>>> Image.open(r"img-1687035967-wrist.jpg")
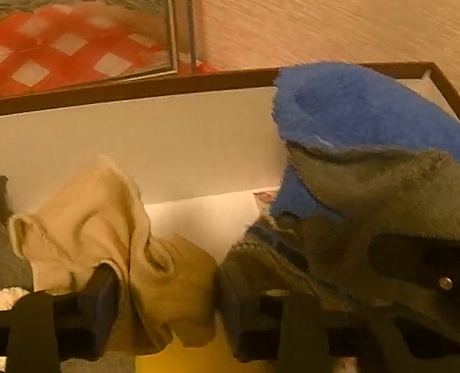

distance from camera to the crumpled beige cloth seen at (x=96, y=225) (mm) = 145
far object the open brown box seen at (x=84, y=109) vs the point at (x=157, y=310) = open brown box seen at (x=84, y=109)
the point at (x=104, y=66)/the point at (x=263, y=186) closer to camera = point at (x=263, y=186)
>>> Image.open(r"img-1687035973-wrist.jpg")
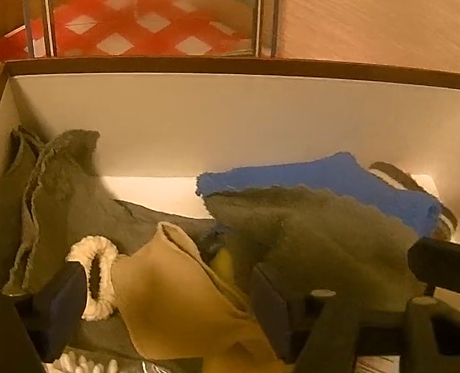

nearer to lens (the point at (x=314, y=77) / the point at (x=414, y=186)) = point at (x=314, y=77)
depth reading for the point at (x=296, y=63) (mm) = 278
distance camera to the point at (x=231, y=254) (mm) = 266
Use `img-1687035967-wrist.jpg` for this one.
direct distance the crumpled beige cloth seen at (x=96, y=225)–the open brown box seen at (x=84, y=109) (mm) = 119
